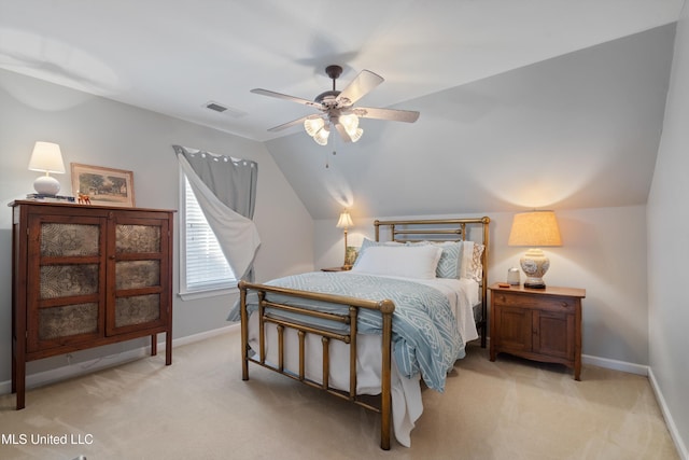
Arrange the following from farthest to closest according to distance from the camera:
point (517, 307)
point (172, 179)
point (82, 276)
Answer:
point (172, 179) → point (517, 307) → point (82, 276)

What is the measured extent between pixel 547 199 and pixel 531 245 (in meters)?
0.59

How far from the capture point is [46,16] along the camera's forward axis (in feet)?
6.39

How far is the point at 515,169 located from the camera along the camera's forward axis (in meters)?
3.21

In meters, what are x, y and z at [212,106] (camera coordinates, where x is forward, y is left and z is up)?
(3.28, 1.34, 1.26)

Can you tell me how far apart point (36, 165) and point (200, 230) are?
1.63 metres

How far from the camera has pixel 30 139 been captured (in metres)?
2.69

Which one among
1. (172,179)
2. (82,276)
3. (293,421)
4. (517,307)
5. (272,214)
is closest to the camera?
(293,421)

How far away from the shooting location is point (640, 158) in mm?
2660

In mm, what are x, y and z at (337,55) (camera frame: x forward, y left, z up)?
(2328, 50, 1254)

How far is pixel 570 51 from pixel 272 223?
375 cm

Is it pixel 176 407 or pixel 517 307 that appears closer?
pixel 176 407

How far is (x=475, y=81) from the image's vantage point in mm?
2686

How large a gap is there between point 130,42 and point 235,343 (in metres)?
2.99

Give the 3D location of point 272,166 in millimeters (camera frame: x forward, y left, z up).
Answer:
(4684, 1036, 919)

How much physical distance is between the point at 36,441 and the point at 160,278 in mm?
1360

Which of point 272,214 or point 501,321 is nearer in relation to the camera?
point 501,321

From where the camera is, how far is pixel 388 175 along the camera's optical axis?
3979 millimetres

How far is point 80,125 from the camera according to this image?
9.66ft

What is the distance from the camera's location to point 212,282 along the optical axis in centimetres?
398

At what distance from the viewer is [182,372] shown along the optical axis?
9.56 feet

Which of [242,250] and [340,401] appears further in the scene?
[242,250]

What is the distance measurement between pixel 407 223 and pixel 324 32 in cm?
263
